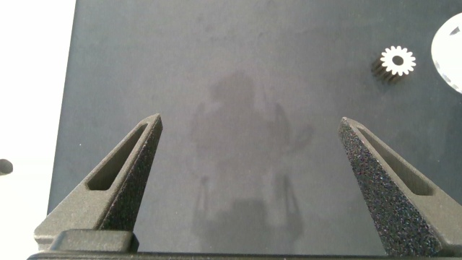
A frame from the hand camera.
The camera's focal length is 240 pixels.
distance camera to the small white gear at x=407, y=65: 0.299 meters
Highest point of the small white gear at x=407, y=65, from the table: 0.028 meters
